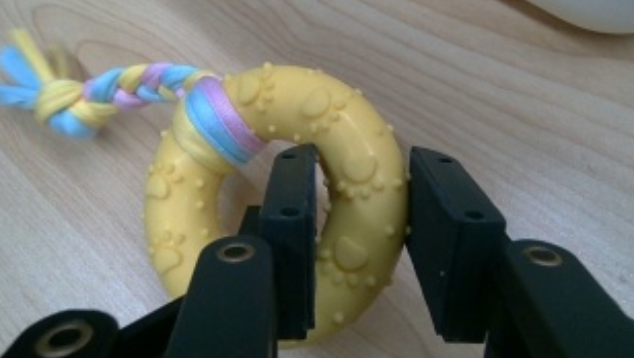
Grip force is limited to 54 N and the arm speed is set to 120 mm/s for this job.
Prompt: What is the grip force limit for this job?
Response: The grip force limit is 54 N.

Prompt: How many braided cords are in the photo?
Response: There is one braided cord.

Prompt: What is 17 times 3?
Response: It is 51.

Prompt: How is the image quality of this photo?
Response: The photo is a little soft and low in resolution, but the main objects are easy to make out.

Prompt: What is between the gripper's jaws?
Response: One side of a yellow ring-shaped toy with raised paw prints is between the jaws.

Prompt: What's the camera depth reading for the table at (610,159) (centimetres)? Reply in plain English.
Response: As far as I can tell, the table at (610,159) is 13.9 centimeters from the camera.

